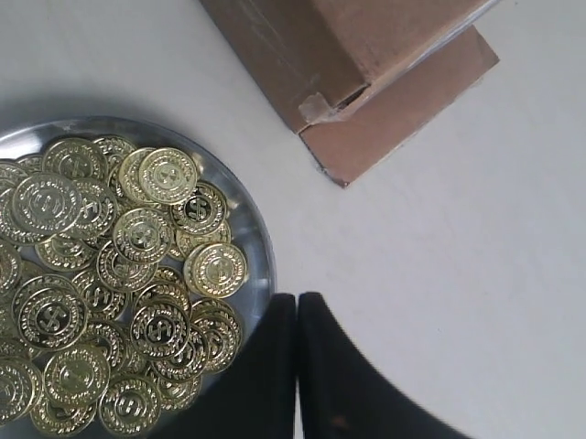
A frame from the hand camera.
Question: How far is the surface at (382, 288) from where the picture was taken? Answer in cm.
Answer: Maybe 32.8 cm.

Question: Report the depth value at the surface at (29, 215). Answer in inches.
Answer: Close to 9.7 in.

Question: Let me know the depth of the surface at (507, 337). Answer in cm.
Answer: Around 36.4 cm.

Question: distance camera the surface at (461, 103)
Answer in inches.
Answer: Roughly 14.8 in.

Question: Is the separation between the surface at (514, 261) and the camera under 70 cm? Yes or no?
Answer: Yes.

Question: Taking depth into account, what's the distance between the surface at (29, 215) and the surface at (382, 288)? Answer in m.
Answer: Close to 0.230 m.

